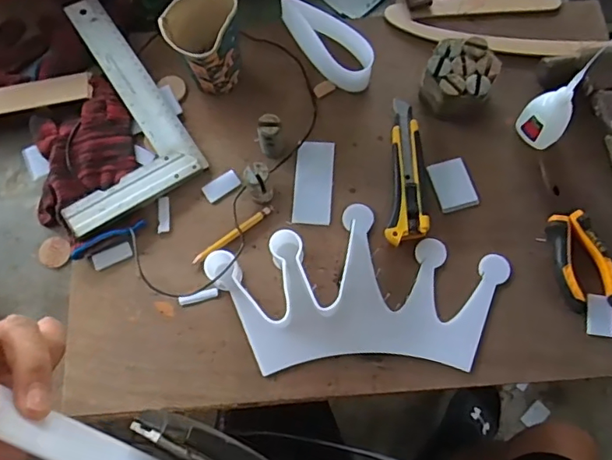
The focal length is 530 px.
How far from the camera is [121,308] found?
522 mm

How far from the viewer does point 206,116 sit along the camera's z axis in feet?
1.92

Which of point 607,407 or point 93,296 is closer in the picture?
point 93,296

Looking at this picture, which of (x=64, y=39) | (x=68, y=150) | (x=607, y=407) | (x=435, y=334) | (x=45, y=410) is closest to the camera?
(x=45, y=410)

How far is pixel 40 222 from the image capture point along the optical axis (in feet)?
1.86

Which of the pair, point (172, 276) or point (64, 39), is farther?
point (64, 39)

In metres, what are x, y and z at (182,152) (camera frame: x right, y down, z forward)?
(-0.130, -0.082, 0.559)

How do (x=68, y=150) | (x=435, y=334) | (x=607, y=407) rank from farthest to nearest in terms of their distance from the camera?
(x=607, y=407) → (x=68, y=150) → (x=435, y=334)

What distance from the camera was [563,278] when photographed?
51.0 cm

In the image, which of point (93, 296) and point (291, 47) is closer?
point (93, 296)

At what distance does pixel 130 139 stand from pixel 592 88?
1.615 ft

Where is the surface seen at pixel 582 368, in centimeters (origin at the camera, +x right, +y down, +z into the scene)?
(25.1, 12.5, 48.2)

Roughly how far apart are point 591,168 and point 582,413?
33.16 inches

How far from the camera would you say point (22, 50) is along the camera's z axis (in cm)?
63.5

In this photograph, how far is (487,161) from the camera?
0.57 metres

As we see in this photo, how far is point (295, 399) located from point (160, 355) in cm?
13.6

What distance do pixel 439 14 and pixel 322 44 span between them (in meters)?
0.15

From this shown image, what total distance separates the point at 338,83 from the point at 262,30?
11.5 centimetres

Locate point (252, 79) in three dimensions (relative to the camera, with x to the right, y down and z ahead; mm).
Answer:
(-60, -168, 596)

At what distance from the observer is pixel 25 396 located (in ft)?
0.76

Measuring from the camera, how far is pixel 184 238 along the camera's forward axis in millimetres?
543

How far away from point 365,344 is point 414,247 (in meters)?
0.11

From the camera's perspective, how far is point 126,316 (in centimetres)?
52.1
